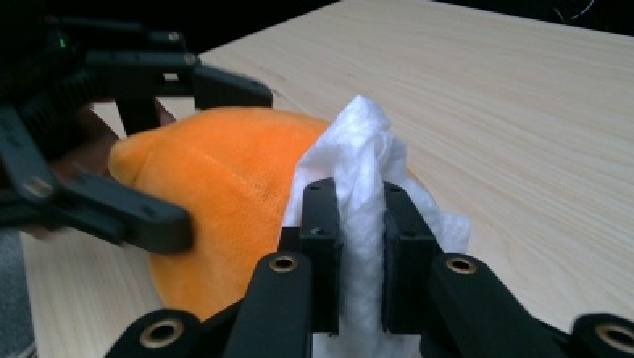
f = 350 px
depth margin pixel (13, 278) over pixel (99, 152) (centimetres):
90.6
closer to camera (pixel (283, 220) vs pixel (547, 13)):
pixel (283, 220)
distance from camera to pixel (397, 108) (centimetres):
34.0
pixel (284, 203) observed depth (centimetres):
10.4
